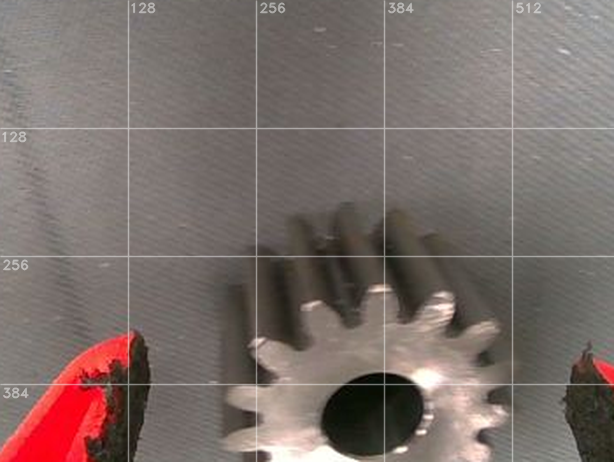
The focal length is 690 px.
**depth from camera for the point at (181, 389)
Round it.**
Somewhere near 12 cm.

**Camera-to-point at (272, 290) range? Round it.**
10 cm or so.

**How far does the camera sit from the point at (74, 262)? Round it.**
The depth is 11 cm.

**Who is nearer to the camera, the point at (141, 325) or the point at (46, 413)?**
Pretty sure it's the point at (46, 413).

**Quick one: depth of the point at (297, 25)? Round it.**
Around 10 cm.

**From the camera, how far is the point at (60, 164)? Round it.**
Maybe 10 cm.

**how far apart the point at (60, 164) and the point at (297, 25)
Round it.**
The distance is about 4 cm.

